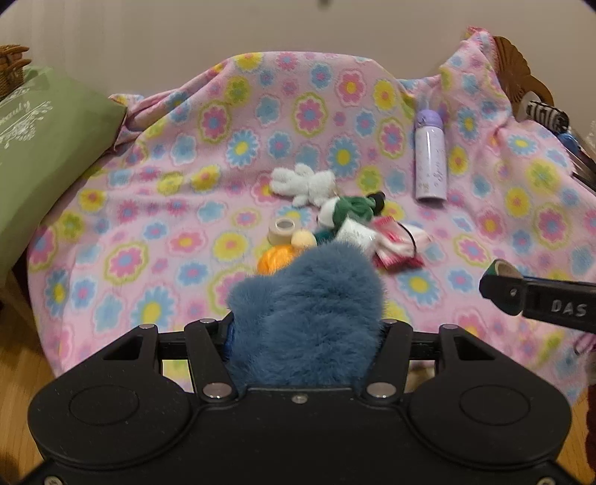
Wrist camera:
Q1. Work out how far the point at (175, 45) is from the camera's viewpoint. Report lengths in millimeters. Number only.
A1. 410

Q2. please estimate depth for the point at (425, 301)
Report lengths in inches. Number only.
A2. 12.2

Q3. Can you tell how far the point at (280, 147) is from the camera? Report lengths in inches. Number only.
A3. 18.8

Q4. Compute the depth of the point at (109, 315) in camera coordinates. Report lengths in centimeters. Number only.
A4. 27.2

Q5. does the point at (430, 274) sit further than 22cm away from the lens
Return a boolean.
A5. true

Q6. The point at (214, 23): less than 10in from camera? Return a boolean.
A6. false

